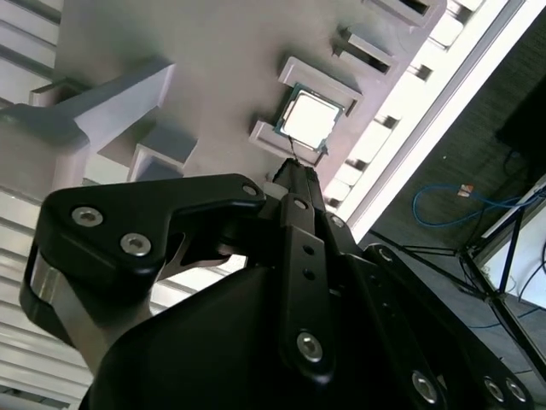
So how far away from us is the cpu at (309, 118) in this picture, in millimeters? No need to be exact. Answer in a sentence.
Answer: The cpu at (309, 118) lies at roughly 233 millimeters from the camera.
Which is farther away in this picture, pixel (534, 190) or the tray at (214, 51)? Answer in a sentence.
Answer: Depth comparison of pixel (534, 190) and the tray at (214, 51): the farther is pixel (534, 190).
For the log: distance between the tray at (214, 51) and pixel (180, 85), in millimeters? No need to be exact. Tell me briefly.
Answer: Straight-line distance, the tray at (214, 51) to pixel (180, 85): 34 millimeters.
Between pixel (509, 323) and pixel (272, 111), which is at greater depth? Answer in a sentence.
Answer: In terms of distance to the camera, between pixel (509, 323) and pixel (272, 111) the larger belongs to pixel (509, 323).
Quick one: depth of pixel (112, 50), in millimeters? No need to be exact. Tell me briefly.
Answer: Pixel (112, 50) appears at a camera distance of 228 millimeters.
Is pixel (180, 85) less than 100 millimeters away from where the picture was taken?
Answer: No.
Looking at this photo, what's the depth of pixel (178, 44), in millimeters? No need to be exact. Answer in a sentence.
Answer: In this image, the depth of pixel (178, 44) is roughly 224 millimeters.
